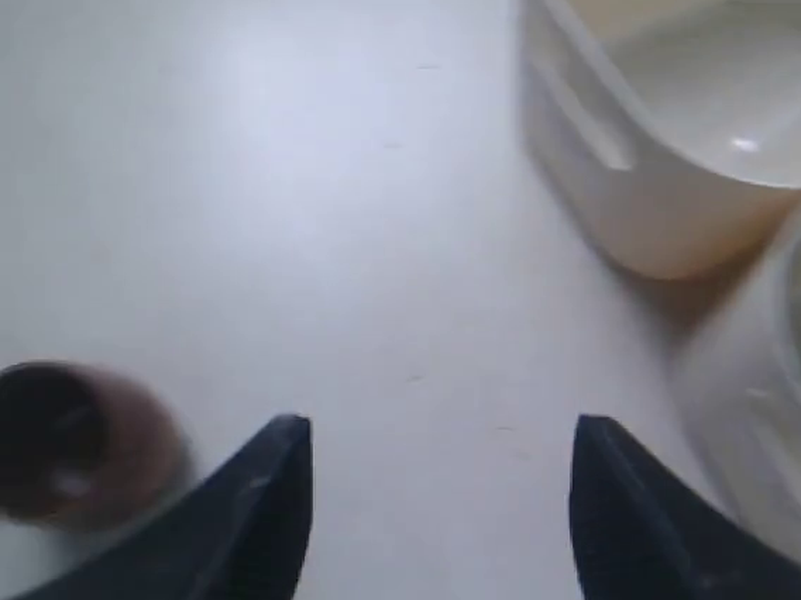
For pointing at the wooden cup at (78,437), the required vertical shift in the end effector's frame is down.
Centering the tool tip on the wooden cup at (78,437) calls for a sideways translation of 0.177 m left.
